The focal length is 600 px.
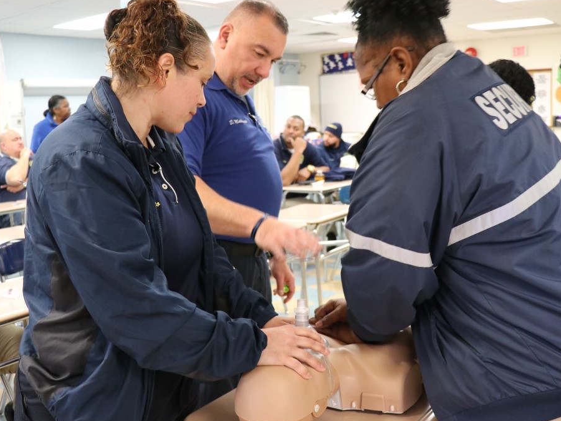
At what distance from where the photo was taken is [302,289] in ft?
15.7

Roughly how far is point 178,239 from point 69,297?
26 cm

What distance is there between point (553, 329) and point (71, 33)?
10.8 meters

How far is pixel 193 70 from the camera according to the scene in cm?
126

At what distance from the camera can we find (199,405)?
156 centimetres

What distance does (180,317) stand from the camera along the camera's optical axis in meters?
1.12

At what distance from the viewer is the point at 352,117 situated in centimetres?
1474

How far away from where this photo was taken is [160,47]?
1.19m

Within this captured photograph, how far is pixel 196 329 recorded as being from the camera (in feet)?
3.73

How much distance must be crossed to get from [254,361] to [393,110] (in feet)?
1.86

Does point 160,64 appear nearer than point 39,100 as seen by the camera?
Yes

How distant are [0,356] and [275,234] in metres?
1.90

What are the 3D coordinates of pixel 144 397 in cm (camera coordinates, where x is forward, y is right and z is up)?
(123, -27, -37)

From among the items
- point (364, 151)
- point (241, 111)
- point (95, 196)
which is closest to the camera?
point (95, 196)

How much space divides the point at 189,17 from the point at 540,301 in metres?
0.89

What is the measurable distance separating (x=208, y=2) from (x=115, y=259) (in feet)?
25.3

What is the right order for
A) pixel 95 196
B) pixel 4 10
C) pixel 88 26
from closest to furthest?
pixel 95 196
pixel 4 10
pixel 88 26

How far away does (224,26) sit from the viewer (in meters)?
2.07

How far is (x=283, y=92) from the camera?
13883mm

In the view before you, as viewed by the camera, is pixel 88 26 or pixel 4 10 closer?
pixel 4 10

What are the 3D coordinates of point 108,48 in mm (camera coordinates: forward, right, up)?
(1240, -353, 331)

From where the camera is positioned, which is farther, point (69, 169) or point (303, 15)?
point (303, 15)

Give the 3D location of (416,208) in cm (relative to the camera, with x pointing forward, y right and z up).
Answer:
(112, 26, 0)
